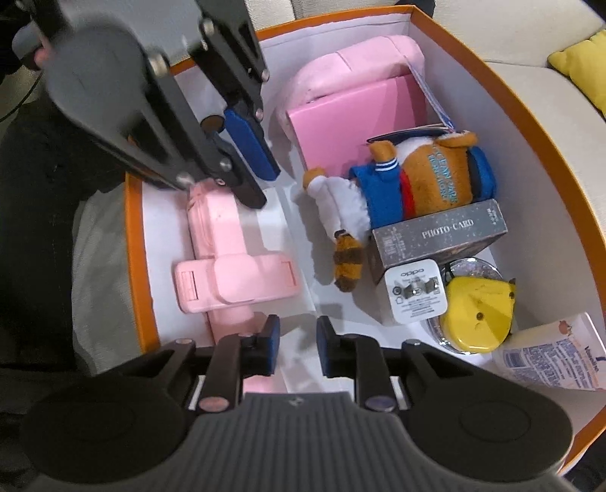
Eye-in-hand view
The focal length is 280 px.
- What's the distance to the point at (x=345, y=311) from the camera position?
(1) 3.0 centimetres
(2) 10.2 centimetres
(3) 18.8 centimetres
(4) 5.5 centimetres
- 3
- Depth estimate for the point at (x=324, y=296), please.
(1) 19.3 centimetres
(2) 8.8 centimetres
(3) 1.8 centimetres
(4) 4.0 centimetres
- 1
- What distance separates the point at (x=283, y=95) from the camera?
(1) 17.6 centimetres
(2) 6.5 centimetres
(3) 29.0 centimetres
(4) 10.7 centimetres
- 1
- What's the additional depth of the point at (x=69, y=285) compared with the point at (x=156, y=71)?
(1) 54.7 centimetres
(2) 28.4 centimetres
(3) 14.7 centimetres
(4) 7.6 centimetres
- 3
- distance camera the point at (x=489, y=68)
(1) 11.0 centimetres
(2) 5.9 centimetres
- 1
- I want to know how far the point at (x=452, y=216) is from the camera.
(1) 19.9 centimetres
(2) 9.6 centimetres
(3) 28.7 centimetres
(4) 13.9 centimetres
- 4
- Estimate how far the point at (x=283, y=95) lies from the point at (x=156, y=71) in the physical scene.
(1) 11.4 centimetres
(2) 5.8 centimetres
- 1
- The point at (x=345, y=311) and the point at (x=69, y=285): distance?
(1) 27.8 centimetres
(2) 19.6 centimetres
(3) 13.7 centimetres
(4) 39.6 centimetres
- 1
